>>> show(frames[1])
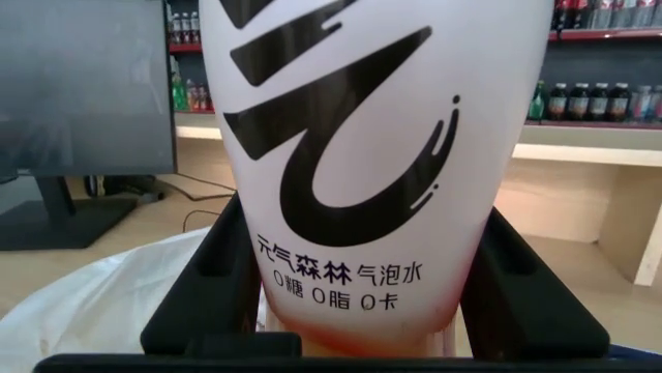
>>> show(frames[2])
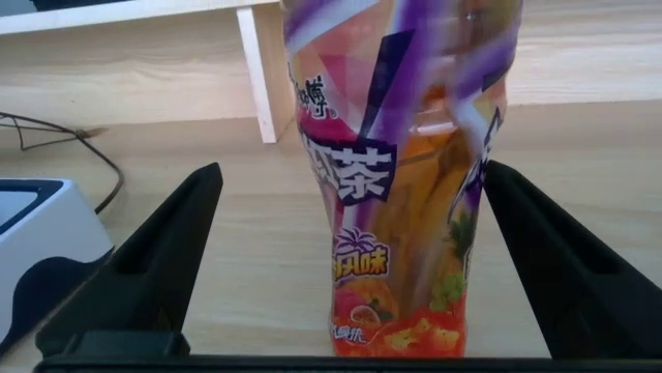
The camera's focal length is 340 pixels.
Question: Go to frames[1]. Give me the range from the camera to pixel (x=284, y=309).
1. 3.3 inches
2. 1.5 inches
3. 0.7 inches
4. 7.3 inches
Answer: 1

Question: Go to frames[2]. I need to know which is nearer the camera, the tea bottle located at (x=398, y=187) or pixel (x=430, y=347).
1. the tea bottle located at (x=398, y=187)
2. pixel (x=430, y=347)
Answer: 1

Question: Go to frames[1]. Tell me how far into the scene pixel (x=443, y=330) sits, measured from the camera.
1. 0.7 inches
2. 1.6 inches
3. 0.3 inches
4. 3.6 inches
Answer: 4

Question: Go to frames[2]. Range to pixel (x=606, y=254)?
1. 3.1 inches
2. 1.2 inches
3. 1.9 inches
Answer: 1

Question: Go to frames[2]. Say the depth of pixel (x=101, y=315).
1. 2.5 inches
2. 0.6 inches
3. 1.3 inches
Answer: 1

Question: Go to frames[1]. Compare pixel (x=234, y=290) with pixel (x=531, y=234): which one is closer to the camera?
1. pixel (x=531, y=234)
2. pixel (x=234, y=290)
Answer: 2

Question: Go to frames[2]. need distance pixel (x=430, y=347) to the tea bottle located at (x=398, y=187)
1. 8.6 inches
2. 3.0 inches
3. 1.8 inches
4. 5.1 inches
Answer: 2

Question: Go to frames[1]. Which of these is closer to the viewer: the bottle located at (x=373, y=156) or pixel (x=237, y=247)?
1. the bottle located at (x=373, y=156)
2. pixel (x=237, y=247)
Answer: 1

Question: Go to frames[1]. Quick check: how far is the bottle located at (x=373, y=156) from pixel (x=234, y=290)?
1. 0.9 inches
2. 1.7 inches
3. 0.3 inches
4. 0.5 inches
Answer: 2

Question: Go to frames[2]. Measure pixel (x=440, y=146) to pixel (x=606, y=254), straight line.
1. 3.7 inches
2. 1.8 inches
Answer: 2

